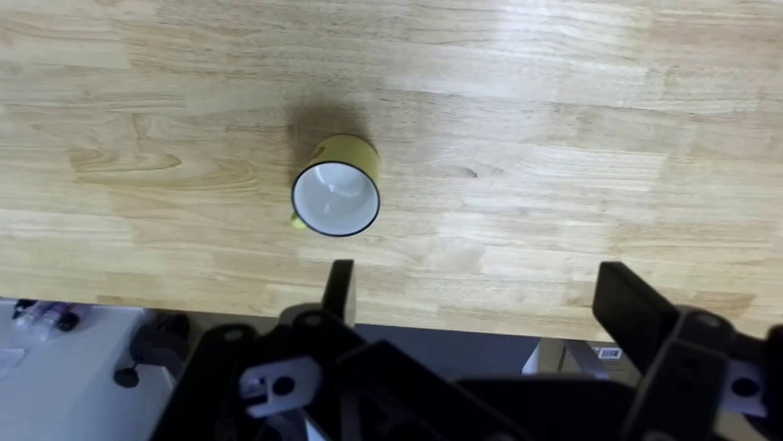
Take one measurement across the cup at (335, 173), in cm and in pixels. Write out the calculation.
Actual size ≈ 11.4 cm
Edge pixels: (335, 135), (335, 236)
Apparent size = 236 - 135 = 101 px
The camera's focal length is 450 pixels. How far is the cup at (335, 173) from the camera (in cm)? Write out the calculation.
Depth = focal length * actual size / apparent size = 450 * 11.4 / 101 = 50.8 cm
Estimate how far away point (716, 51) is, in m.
0.465
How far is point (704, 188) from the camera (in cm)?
55.4
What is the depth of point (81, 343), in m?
1.521
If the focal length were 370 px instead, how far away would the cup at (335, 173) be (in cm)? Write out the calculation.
Depth = focal length * actual size / apparent size = 370 * 11.4 / 101 = 41.8 cm
